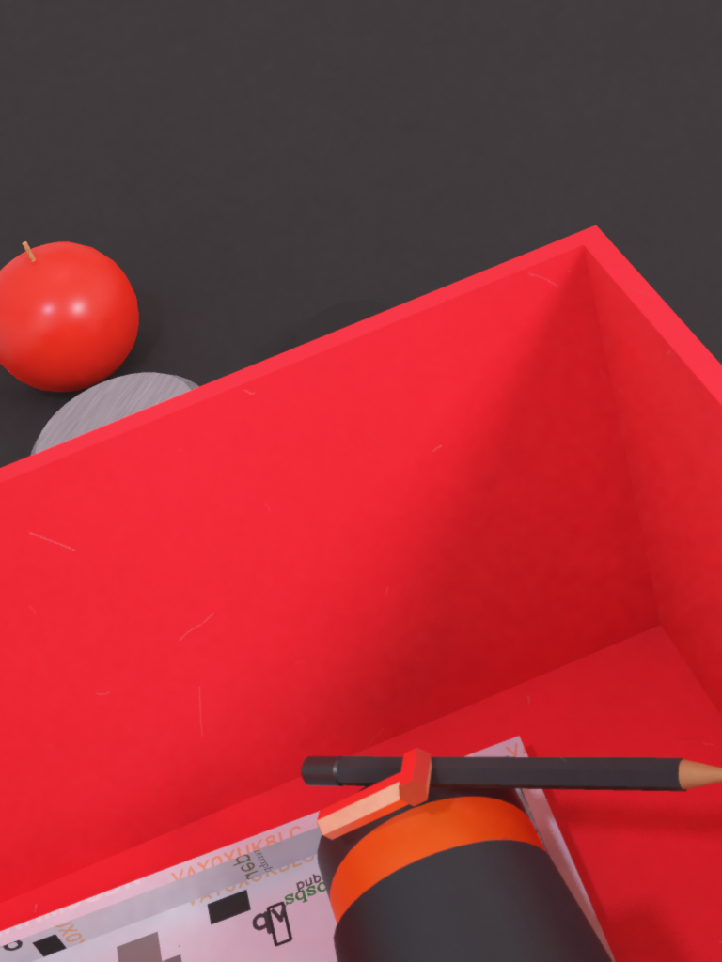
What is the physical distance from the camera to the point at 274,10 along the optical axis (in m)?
1.026

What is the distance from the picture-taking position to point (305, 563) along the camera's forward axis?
457mm

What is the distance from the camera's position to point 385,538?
46.0 cm

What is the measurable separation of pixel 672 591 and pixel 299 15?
654mm

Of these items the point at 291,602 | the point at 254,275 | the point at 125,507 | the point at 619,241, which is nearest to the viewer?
the point at 125,507

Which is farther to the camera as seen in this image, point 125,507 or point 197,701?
point 197,701

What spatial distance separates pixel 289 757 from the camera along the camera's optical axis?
50.9 cm

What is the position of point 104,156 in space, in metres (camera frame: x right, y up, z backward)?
(-0.164, 0.209, -0.929)

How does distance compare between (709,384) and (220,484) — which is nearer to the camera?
(709,384)

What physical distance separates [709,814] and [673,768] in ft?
0.345

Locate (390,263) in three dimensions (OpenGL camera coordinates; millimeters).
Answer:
(15, 113, -748)

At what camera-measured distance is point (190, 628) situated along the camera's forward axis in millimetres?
460

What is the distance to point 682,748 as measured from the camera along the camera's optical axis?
0.482 m

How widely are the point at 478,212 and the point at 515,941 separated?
520mm

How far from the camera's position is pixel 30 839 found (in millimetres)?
496

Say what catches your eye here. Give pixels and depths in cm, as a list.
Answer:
- hex key (380, 797): 39.4 cm

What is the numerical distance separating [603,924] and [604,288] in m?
0.193

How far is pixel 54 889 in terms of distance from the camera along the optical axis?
1.672 ft
